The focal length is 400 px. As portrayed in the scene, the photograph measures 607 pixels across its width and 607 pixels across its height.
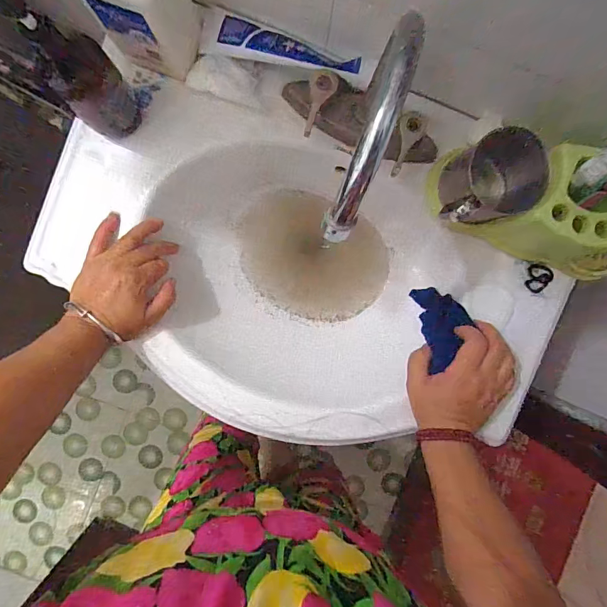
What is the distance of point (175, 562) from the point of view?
250 mm

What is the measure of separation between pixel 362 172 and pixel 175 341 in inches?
12.85

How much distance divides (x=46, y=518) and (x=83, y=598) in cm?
132.3

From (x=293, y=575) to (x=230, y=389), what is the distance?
254 mm

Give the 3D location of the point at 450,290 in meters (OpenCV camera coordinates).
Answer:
(0.178, -0.016, 0.482)

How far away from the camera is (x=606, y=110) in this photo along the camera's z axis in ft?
1.176

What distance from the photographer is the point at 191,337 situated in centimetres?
49.2

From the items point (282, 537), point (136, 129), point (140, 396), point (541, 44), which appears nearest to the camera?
point (282, 537)

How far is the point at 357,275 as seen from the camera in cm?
56.5

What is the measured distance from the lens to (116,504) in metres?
1.233

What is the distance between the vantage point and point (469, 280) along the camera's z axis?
1.552 feet

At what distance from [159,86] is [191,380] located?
334mm

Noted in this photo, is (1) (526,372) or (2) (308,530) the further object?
(1) (526,372)

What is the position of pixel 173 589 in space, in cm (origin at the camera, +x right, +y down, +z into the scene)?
(-7.3, 16.1, 22.5)

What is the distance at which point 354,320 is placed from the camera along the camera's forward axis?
21.93 inches

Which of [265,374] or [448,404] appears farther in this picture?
[265,374]

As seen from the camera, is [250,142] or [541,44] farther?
[250,142]

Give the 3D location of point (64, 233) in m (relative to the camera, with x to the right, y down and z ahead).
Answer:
(-0.269, -0.079, 0.451)

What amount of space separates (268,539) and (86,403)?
3.752 feet

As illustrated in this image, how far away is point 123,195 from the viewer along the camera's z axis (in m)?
0.456

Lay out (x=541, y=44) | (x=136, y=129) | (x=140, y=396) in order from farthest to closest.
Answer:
(x=140, y=396)
(x=136, y=129)
(x=541, y=44)

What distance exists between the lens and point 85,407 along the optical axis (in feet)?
4.038
